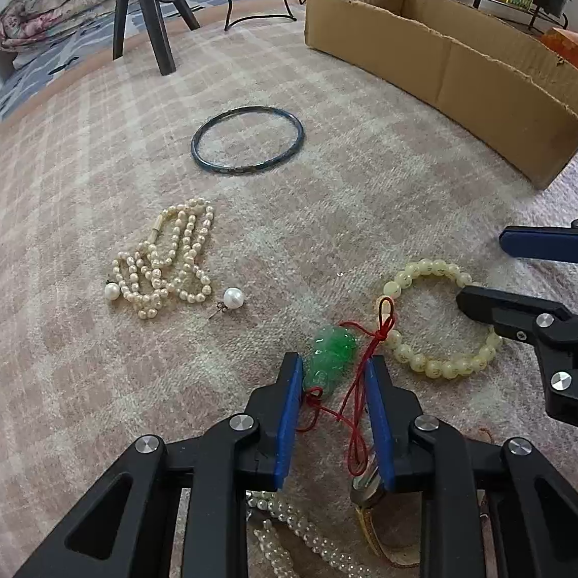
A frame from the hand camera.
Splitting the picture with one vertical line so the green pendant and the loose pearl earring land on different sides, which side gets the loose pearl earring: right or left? left
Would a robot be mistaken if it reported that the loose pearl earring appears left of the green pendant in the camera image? no
